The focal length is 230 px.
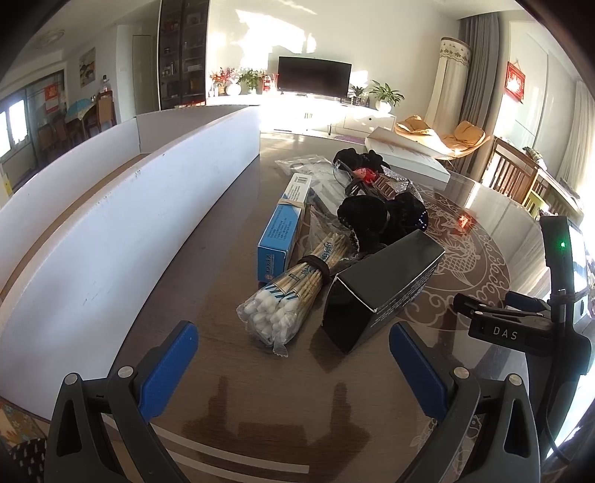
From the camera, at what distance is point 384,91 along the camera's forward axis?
209.2 centimetres

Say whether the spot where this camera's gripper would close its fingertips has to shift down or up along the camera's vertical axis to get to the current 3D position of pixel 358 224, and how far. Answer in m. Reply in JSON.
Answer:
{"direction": "up", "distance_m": 0.065}

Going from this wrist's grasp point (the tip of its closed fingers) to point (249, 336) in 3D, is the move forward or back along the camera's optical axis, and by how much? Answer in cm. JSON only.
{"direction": "forward", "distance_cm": 2.9}

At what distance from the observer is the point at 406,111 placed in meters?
2.205

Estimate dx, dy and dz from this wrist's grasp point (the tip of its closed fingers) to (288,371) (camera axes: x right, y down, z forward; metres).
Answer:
(-0.002, 0.043, 0.012)

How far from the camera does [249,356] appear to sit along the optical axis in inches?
5.85

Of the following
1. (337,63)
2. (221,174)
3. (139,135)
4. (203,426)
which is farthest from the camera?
(337,63)

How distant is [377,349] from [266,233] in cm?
12.5

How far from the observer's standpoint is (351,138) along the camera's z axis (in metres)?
2.438

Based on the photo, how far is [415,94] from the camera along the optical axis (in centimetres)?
201.9

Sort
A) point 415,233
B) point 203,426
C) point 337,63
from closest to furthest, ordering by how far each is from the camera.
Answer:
point 203,426, point 415,233, point 337,63

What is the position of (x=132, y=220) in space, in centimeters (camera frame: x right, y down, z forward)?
(-11.5, -2.7, 13.5)

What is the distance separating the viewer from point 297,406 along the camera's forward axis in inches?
4.93

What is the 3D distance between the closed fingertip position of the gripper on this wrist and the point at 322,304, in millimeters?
60

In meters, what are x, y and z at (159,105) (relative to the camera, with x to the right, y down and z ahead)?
(-1.995, -2.314, 2.470)

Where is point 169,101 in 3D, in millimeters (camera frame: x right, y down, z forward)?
(-1797, -2318, 2443)

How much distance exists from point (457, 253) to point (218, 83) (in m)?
3.342

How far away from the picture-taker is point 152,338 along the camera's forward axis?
0.480ft

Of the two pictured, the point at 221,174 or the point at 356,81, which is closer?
the point at 221,174

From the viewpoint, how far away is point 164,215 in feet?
0.577

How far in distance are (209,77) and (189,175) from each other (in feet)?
10.688

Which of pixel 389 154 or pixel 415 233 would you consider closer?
pixel 415 233

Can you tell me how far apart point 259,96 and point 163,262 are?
2.971 m

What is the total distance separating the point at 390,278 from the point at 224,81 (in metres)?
3.358

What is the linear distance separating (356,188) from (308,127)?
269.5cm

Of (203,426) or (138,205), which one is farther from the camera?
(138,205)

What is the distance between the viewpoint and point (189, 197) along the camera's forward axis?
8.35 inches
